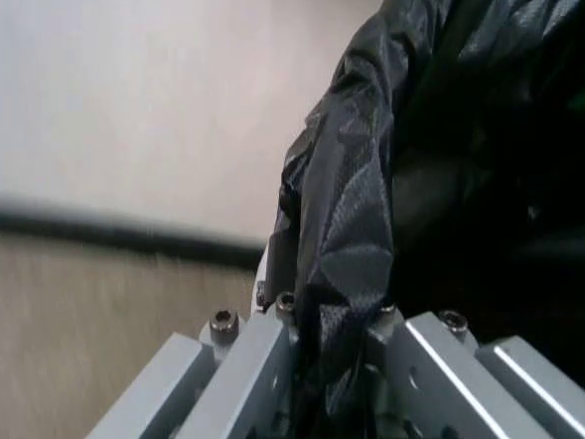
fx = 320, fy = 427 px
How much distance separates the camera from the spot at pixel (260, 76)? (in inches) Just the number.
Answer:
15.9
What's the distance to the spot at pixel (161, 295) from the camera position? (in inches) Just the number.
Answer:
19.6
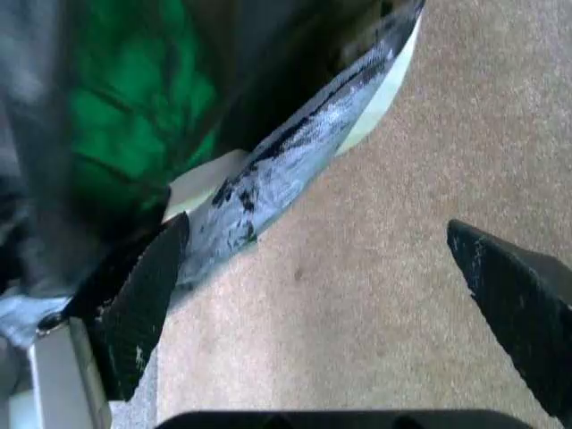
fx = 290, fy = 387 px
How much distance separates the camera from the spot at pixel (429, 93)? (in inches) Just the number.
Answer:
15.2
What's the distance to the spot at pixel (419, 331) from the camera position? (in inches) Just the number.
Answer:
13.2
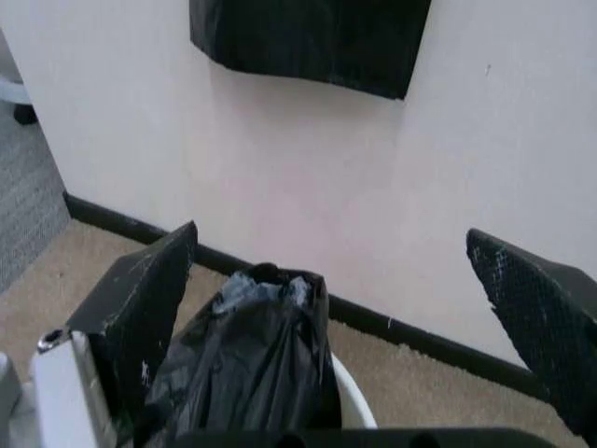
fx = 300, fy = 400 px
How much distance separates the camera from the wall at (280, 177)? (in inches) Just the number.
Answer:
20.7
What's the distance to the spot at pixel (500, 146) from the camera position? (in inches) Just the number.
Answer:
15.0
